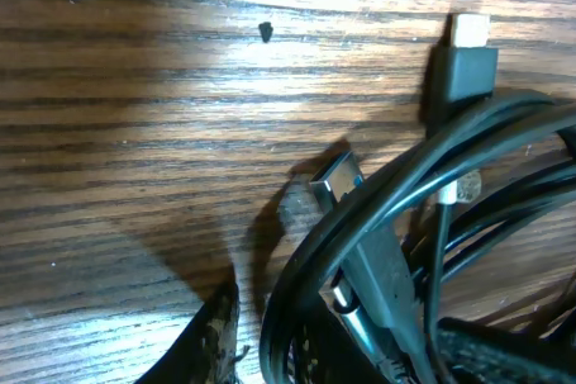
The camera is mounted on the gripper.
In the end effector frame, the vertical misalignment between the approach axis and the silver-tipped plug near column 471, row 48 is six centimetres up.
The sideways correction needed to align the end effector with the silver-tipped plug near column 471, row 48 is four centimetres to the right.
Depth-wise, along the approach, the silver-tipped plug near column 471, row 48 lies in front of the fingers by one centimetre.
